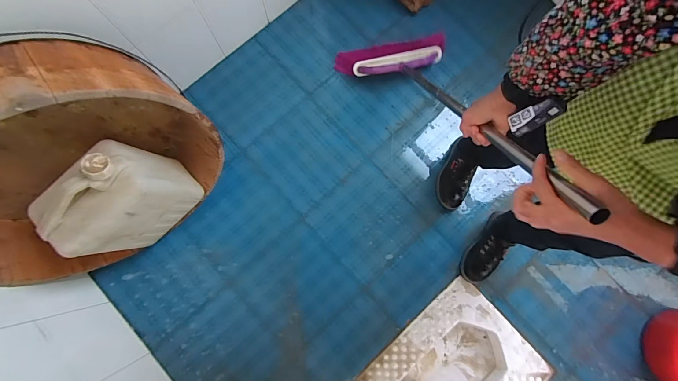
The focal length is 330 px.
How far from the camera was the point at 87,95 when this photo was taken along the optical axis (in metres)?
0.554

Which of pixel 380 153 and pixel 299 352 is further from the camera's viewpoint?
pixel 380 153

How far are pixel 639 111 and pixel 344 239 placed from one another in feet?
2.493

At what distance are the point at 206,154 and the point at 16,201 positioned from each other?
1.434 ft

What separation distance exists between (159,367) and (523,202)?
1058 millimetres

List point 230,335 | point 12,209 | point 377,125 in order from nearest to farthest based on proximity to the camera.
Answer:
point 12,209 < point 230,335 < point 377,125

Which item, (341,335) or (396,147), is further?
(396,147)

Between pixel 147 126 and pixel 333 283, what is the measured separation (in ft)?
2.242

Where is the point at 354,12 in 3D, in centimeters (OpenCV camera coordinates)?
(5.3, -62.3, 115.1)

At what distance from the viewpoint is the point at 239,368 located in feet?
3.177

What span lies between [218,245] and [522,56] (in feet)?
3.045

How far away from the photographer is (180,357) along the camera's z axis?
38.47 inches

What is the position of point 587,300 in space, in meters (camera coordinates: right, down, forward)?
(0.761, 0.336, 1.007)

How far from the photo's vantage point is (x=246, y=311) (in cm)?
99.2

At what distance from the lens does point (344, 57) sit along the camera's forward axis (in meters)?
1.103

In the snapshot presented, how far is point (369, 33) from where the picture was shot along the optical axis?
1150mm

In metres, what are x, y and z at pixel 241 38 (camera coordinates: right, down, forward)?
(-0.330, -0.515, 1.113)

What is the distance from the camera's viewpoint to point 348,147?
1083 mm

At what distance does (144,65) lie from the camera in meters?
0.753

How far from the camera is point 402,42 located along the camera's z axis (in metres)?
1.145

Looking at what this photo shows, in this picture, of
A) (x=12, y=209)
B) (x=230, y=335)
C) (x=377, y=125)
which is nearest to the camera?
(x=12, y=209)

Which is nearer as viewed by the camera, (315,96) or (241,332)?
(241,332)

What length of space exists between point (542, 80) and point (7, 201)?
1.100 meters
